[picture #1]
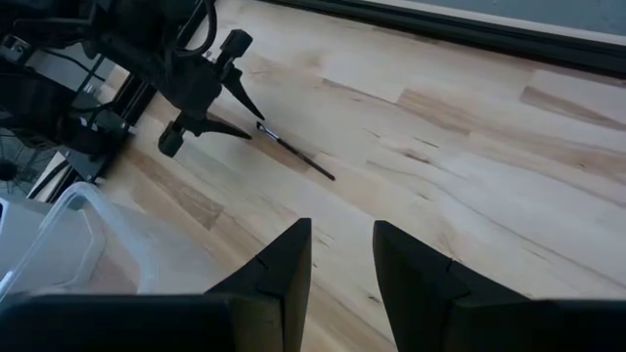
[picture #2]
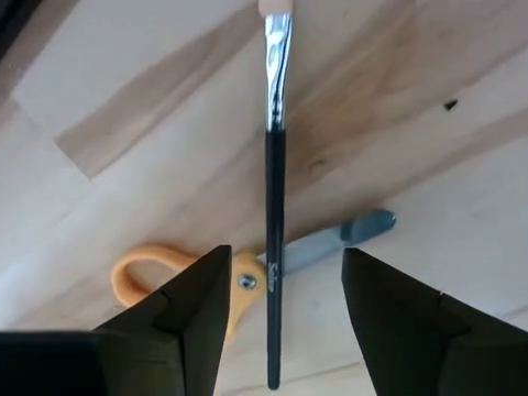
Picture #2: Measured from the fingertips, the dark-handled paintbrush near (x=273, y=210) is 19 mm away.
